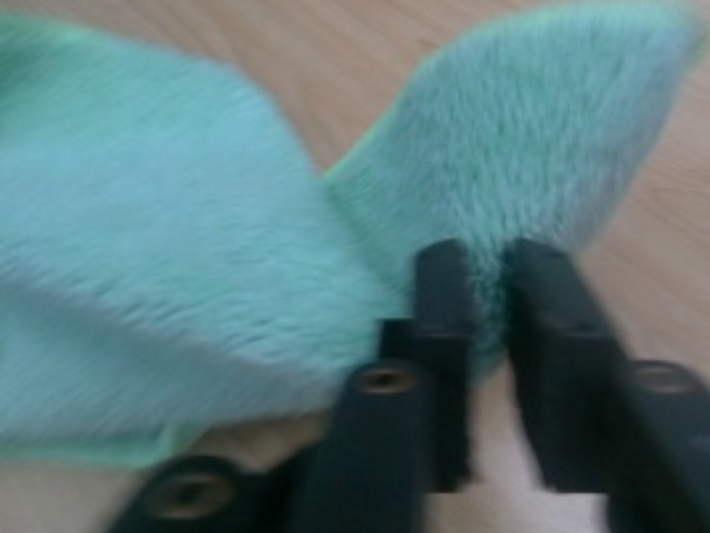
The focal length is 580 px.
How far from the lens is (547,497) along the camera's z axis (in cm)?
15.9

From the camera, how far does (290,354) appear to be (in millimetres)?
117

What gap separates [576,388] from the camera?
71mm

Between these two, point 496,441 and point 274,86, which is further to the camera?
point 274,86

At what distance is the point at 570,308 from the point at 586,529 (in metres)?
0.108

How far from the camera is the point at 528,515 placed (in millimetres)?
158

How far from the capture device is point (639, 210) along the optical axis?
0.197 m

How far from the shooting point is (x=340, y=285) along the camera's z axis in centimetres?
13.1

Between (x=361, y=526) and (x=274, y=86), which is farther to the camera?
(x=274, y=86)

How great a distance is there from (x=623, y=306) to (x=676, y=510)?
0.144 meters

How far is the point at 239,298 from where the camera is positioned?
12.8cm

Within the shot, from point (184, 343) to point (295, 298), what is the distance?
2.4cm

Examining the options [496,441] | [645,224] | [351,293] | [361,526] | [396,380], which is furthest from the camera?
[645,224]

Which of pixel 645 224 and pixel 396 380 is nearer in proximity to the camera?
pixel 396 380

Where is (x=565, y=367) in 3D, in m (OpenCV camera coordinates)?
(0.027, 0.013, 0.071)

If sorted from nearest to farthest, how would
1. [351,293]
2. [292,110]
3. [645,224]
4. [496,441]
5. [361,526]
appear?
[361,526] → [351,293] → [496,441] → [645,224] → [292,110]

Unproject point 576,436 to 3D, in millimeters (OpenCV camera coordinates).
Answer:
(29, 22, 73)

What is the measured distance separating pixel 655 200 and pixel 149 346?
0.173 metres

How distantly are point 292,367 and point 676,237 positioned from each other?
0.488 ft

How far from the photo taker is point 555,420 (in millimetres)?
73

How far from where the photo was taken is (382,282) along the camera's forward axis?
13.1 cm

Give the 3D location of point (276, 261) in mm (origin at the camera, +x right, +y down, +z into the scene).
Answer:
(-18, -1, 139)

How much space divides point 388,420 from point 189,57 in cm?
25.7
